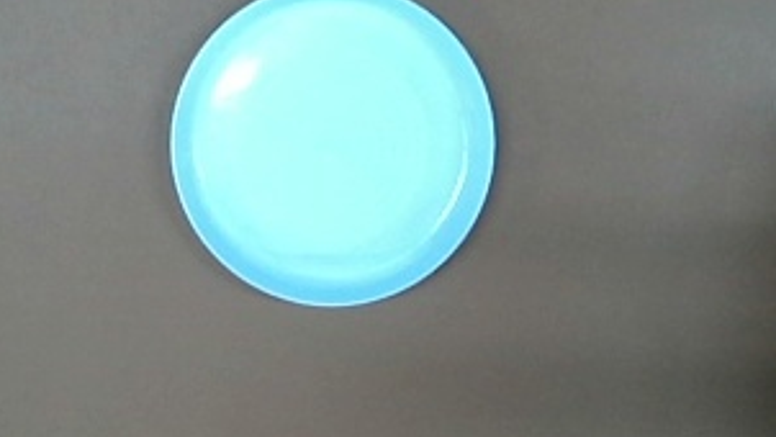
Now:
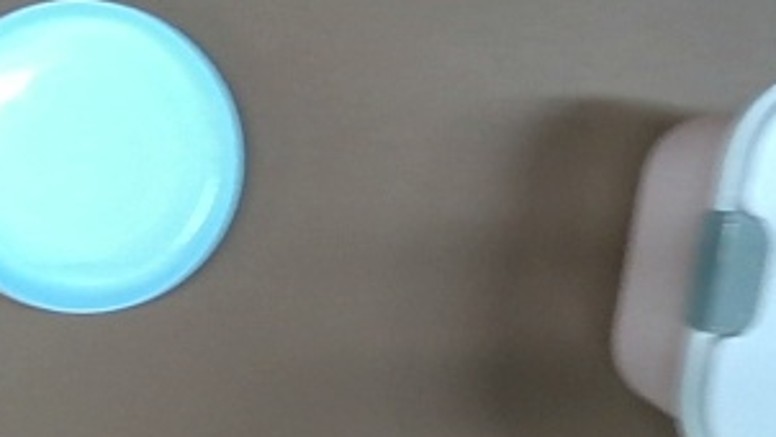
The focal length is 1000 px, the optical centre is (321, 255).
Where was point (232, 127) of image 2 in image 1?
[486, 115]
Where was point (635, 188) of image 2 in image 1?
out of view
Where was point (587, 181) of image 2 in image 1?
out of view
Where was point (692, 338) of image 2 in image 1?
out of view
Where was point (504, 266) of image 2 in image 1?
out of view
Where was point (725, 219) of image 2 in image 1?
out of view
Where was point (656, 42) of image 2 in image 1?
out of view
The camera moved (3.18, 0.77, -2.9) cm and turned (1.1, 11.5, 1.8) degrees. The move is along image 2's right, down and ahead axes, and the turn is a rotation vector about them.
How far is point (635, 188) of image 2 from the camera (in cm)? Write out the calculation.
In image 1: out of view, so can't triangulate
Depth ≈ 68.0 cm
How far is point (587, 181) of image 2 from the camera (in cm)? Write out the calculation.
In image 1: out of view, so can't triangulate
Depth ≈ 67.3 cm
